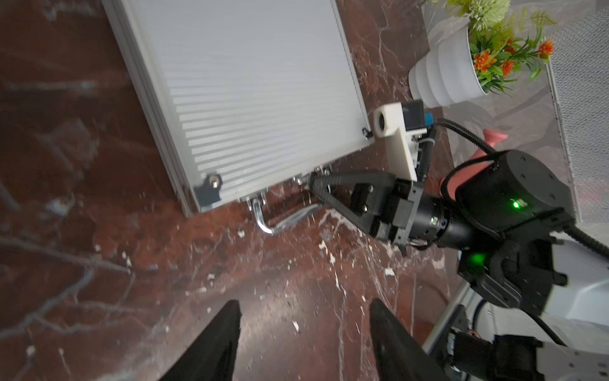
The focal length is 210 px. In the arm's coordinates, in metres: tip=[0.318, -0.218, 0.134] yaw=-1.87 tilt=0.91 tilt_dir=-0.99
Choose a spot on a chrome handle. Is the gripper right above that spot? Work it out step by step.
Chrome handle: at (305, 212)
Spot straight below the gripper: (214, 272)
Error right in the image ≈ 0.097 m
Error up in the image ≈ 0.054 m
Image right, in the arm's axes = (cos(yaw), sin(yaw)) = (cos(-1.87), sin(-1.87)) = (-0.295, -0.956)
Image up, in the arm's axes = (-sin(yaw), cos(yaw)) = (0.956, -0.295)
Move = error right · image right + error up · image up = 0.097 · (-0.295, -0.956) + 0.054 · (0.956, -0.295) = (0.023, -0.109) m
Target = tip + move = (0.318, -0.218) + (0.023, -0.109) = (0.341, -0.327) m
Length of the move = √(0.023² + (-0.109)²) = 0.111 m
Lined up (within 0.02 m)? 0.111 ≥ 0.02, so no
